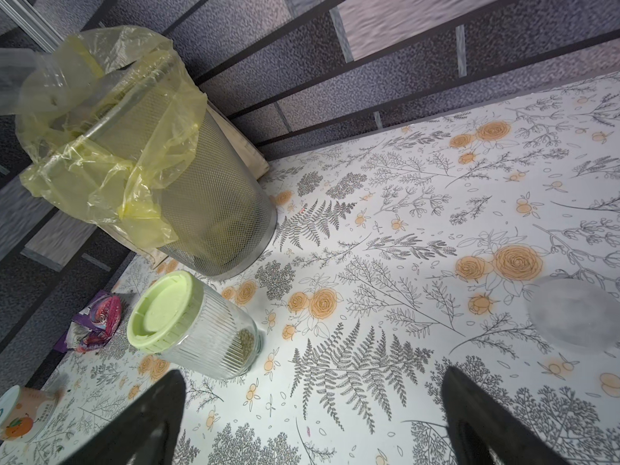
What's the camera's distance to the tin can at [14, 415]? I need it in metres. 0.438 metres
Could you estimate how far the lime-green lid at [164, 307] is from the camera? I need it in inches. 10.7 inches
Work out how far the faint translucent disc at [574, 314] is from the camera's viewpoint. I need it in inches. 8.7 inches
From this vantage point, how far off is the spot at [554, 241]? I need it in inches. 10.3 inches
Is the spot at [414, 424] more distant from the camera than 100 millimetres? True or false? True
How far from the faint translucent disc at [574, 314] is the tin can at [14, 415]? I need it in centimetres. 79.2 centimetres
